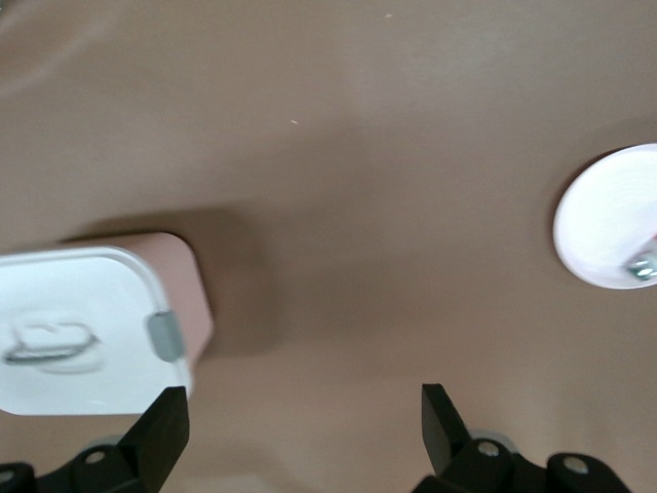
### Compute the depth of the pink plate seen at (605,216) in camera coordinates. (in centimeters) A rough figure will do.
50

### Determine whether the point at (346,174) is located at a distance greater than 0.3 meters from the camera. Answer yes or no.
Yes

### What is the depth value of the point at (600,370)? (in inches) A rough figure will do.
23

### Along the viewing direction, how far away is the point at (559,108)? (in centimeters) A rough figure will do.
47

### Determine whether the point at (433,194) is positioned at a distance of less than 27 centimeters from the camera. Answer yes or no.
No

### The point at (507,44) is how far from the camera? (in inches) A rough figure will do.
18

